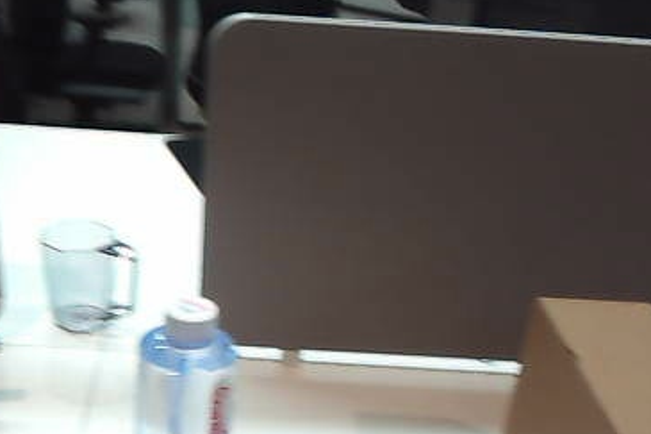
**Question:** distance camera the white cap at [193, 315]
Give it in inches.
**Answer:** About 18.8 inches from the camera.

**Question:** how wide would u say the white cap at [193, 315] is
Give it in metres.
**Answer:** 0.031 metres

